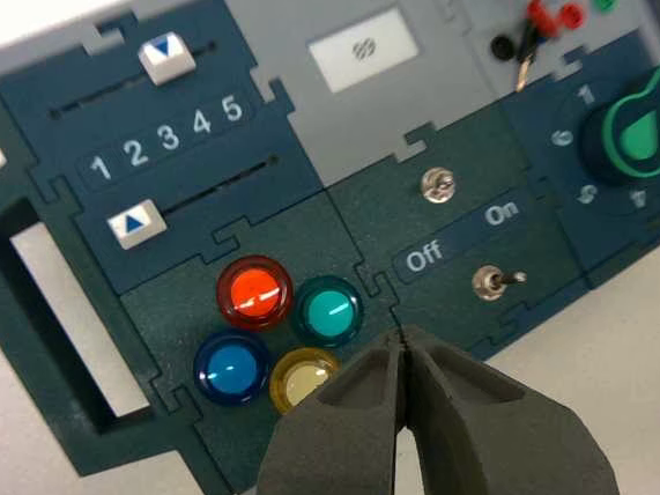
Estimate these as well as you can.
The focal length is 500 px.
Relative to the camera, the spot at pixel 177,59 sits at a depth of 21.3 centimeters.
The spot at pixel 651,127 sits 23.9 centimeters from the camera.
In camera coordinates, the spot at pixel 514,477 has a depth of 6.2 centimeters.
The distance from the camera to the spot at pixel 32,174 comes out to 21.4 centimeters.
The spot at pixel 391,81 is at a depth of 24.1 centimeters.
